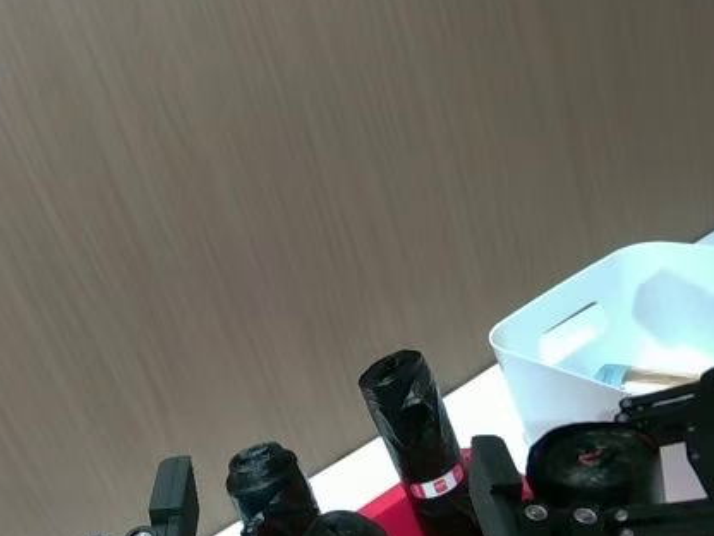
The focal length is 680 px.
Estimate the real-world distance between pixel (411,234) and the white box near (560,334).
0.158 meters.
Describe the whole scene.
The view is tilted, with a brownish wood-grain surface filling most of the background. Along the bottom are dark gripper parts and shiny black plastic rolls, one wrapped with a red and white band, near something red on a white surface. At the right is a pale open bin with an item lying inside it.
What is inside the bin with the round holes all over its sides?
The bin's sides aren't covered in round holes; it has a single slot-shaped opening visible, and inside is something with a light brown handle and a blue end.
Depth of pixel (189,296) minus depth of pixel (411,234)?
-0.097 meters.
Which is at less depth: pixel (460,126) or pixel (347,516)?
Pixel (347,516).
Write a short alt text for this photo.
A robot gripper's view of black plastic rolls and a pale open bin in front of a wood-grain panel.
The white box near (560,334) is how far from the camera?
0.561 meters.
